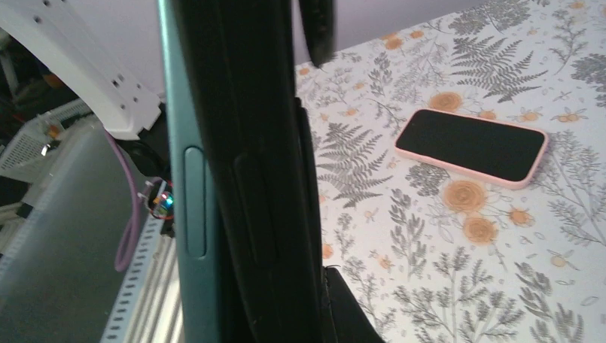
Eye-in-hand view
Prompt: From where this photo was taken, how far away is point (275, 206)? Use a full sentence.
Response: From the lens, point (275, 206) is about 46 millimetres away.

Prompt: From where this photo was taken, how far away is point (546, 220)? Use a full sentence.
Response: From the lens, point (546, 220) is about 303 millimetres away.

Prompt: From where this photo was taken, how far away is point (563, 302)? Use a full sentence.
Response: From the lens, point (563, 302) is about 262 millimetres away.

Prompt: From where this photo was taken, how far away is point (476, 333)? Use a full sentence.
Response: From the lens, point (476, 333) is about 273 millimetres away.

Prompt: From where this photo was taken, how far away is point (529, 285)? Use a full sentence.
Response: From the lens, point (529, 285) is about 278 millimetres away.

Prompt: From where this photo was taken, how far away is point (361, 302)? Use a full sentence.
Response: From the lens, point (361, 302) is about 325 millimetres away.

